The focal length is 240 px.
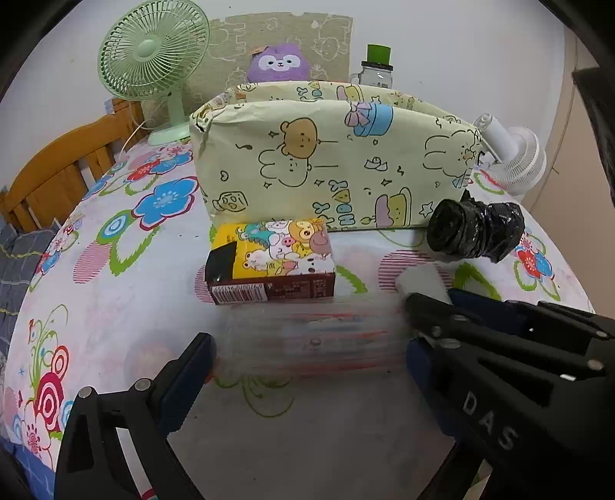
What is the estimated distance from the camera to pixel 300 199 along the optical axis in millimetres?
148

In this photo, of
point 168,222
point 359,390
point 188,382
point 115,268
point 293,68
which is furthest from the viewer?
point 293,68

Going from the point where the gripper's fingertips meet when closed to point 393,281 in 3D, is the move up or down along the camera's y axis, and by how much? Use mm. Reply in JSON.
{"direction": "up", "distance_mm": 26}

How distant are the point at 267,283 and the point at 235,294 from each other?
0.02 meters

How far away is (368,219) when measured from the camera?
0.17 meters

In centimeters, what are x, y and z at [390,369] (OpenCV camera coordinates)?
(4.3, 5.4, 11.4)

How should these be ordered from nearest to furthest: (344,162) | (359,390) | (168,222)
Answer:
(359,390) → (344,162) → (168,222)

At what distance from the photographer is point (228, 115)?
0.316 feet

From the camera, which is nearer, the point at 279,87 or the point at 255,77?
the point at 279,87

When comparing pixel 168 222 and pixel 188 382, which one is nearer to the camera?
pixel 188 382

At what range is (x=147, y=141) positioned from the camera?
0.40 meters

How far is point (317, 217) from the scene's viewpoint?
162 millimetres

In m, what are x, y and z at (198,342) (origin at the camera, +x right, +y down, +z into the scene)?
(-0.051, 0.034, 0.096)

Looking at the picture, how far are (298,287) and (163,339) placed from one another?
0.09 meters

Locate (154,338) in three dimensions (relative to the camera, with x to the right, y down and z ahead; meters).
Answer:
(-0.097, 0.043, 0.120)

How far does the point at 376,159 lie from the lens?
5.11 inches

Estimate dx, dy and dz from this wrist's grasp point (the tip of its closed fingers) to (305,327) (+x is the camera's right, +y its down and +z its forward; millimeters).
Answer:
(-2, -2, -3)

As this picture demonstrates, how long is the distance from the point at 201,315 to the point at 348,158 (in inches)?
5.09

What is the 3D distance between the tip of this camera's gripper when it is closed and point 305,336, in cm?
0.6

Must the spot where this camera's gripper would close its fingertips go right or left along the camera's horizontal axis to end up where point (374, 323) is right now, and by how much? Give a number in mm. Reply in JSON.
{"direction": "right", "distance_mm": 37}

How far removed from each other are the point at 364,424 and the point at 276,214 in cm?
13.6

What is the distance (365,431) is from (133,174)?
1.408 feet

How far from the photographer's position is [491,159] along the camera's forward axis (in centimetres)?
53.3

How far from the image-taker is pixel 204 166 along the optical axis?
11.7 cm

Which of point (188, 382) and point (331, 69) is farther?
point (331, 69)

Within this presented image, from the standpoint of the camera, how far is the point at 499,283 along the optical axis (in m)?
0.15

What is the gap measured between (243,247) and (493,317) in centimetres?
14.7
